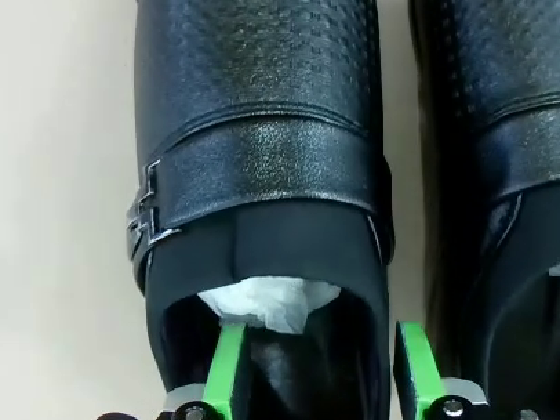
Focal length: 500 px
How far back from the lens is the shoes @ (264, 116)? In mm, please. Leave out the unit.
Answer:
126
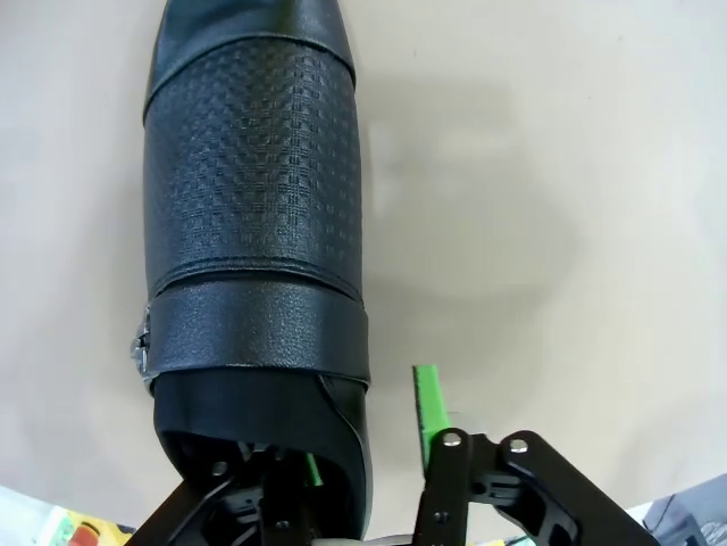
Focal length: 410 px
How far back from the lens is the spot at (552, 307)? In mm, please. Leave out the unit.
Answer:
195
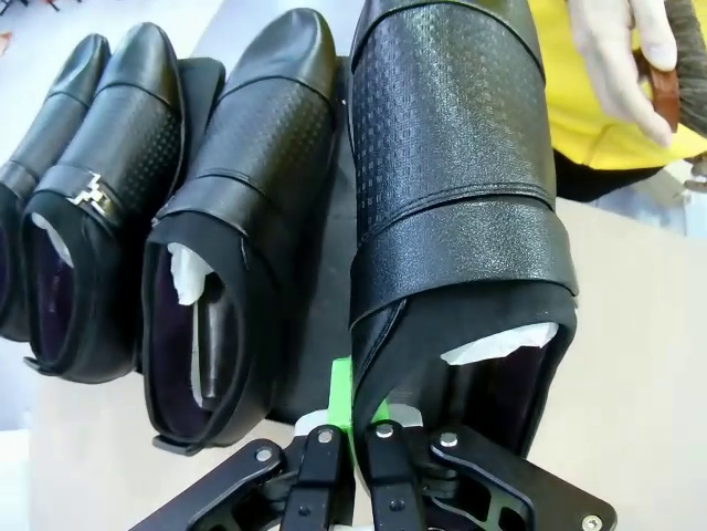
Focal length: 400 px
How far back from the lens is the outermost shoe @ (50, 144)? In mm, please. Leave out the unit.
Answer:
237
